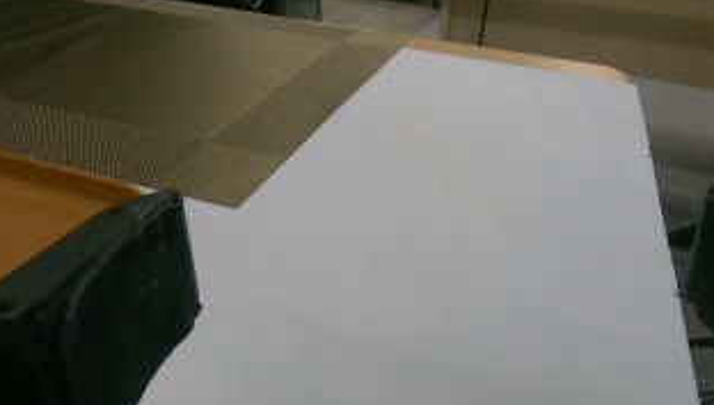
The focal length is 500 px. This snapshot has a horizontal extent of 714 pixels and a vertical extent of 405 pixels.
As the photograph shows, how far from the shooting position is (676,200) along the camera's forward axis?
4.833 feet

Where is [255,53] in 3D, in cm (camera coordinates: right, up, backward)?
(-8.2, 12.2, -42.0)

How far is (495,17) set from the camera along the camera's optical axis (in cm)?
143.5

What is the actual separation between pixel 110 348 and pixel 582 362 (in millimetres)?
152

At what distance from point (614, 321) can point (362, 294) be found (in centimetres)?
9.8

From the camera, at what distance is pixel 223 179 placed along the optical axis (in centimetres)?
26.4

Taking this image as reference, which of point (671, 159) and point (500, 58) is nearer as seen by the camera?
point (500, 58)

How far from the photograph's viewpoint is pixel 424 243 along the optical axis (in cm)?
22.1

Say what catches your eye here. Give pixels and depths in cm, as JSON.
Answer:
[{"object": "woven olive-brown placemat", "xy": [127, 67], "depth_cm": 39.1}]

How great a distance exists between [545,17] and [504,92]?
3.922 ft

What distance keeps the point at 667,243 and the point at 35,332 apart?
0.244 meters

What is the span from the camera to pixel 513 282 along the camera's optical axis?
0.200 m

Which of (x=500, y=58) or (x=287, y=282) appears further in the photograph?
(x=500, y=58)

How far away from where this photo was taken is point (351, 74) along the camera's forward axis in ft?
1.266

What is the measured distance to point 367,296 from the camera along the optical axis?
0.642 feet

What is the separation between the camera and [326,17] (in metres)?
2.951

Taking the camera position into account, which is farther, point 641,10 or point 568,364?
point 641,10

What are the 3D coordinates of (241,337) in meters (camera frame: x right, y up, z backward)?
(-0.041, -0.048, -0.180)
